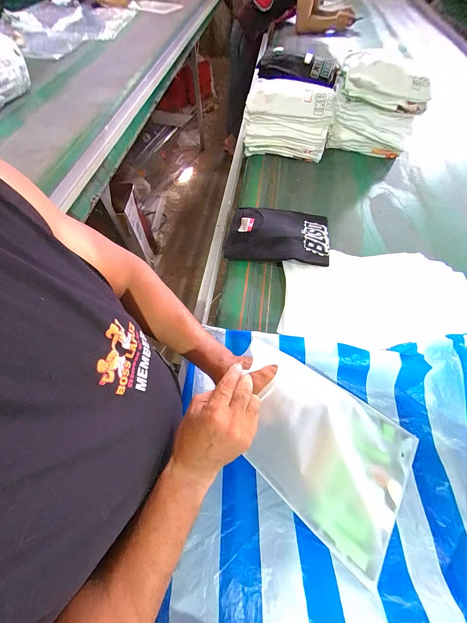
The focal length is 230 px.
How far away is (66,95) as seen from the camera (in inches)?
42.94

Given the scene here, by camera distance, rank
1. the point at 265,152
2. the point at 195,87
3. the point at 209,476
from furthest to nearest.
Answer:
the point at 195,87, the point at 265,152, the point at 209,476

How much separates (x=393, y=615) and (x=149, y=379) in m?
0.481

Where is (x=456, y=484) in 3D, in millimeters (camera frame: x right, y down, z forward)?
(386, 298, 396)

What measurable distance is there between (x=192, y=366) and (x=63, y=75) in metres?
1.678

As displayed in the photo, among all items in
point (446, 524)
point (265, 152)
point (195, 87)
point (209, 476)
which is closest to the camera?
point (209, 476)

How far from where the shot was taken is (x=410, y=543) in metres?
0.365

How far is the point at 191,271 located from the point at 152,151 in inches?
54.09

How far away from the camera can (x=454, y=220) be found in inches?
28.92

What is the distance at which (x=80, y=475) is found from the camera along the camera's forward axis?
0.569 ft

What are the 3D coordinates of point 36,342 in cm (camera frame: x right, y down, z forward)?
(-14.0, 2.2, 16.2)

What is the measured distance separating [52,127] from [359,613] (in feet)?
5.442

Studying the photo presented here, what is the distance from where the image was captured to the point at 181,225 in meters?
1.921

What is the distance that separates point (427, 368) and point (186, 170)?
7.821 feet

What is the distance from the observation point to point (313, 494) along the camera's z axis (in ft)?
1.137

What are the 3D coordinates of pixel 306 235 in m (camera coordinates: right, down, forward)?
(0.200, -0.209, 0.631)

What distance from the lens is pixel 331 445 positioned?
0.355 meters

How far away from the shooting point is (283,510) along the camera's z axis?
37.2 centimetres

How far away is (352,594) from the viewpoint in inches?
13.05

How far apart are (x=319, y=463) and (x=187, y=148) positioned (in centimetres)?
283.6

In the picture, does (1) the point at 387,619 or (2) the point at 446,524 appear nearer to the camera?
(1) the point at 387,619

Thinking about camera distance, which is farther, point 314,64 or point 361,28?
point 361,28

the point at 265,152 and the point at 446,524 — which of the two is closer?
the point at 446,524
